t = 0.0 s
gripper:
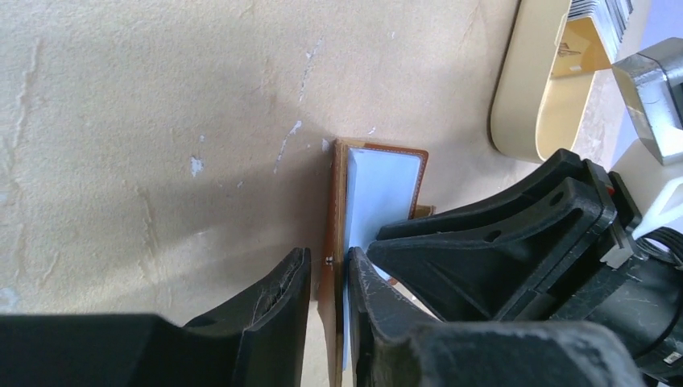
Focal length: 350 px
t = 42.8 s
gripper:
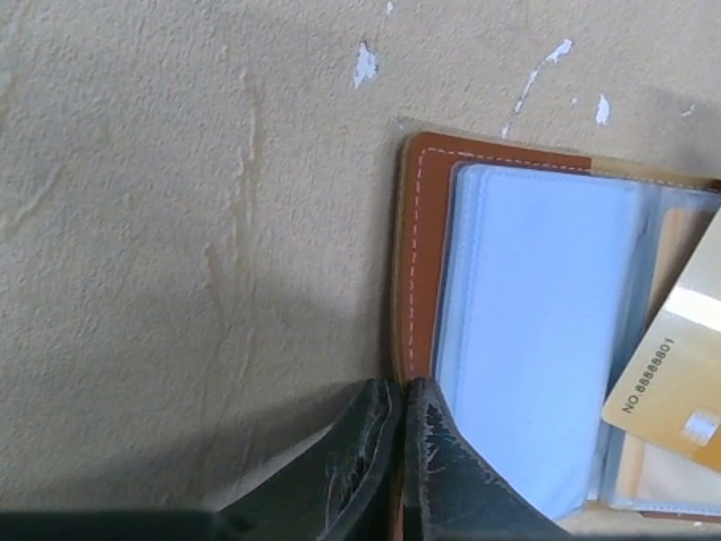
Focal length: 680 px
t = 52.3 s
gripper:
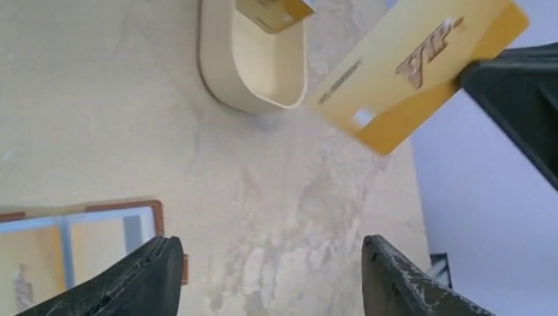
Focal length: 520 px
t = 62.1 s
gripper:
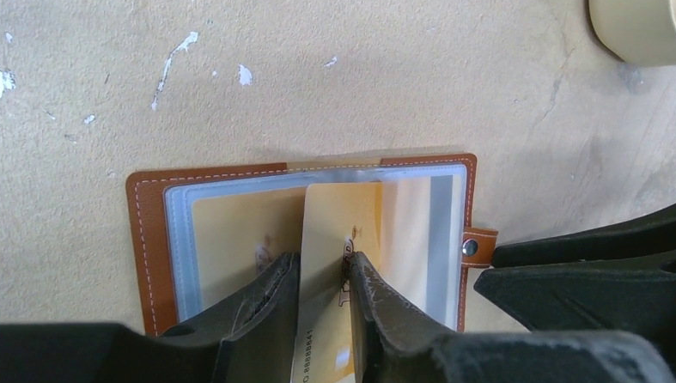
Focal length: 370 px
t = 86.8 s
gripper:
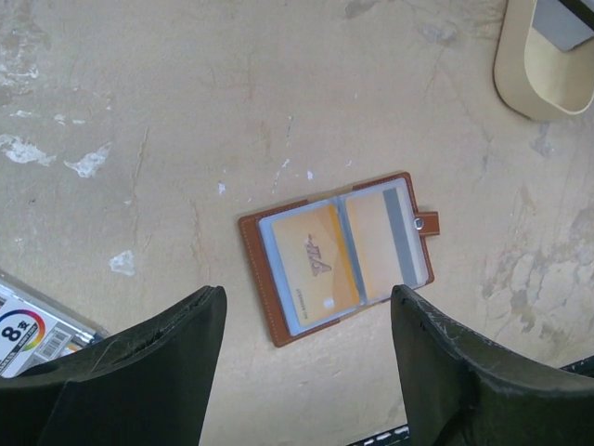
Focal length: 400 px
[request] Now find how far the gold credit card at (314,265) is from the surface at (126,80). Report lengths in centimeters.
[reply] 18.6 cm
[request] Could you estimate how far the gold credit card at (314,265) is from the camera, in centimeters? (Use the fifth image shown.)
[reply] 31.2 cm
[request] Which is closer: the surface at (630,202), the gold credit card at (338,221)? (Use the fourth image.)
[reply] The gold credit card at (338,221)
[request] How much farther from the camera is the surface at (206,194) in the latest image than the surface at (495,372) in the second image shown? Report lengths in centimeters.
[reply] 13.8 cm
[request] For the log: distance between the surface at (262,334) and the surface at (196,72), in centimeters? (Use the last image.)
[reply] 20.1 cm
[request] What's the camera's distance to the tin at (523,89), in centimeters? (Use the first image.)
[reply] 27.2 cm
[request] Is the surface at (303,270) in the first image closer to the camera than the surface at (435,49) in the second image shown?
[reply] Yes
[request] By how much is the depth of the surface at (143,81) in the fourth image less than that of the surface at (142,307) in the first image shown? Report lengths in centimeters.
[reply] 2.8 cm
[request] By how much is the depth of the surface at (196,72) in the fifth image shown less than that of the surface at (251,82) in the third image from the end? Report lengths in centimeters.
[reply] 18.3 cm
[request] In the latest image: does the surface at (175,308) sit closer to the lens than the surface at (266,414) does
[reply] Yes
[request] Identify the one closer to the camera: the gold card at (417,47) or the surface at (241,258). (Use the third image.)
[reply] The gold card at (417,47)
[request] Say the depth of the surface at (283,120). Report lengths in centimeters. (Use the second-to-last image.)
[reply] 14.8 cm
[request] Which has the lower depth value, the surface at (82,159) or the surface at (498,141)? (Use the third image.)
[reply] The surface at (82,159)
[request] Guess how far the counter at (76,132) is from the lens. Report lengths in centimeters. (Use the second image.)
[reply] 11.5 cm
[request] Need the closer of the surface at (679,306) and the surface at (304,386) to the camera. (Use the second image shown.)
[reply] The surface at (304,386)
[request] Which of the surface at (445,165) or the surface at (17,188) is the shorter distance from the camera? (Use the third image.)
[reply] The surface at (17,188)
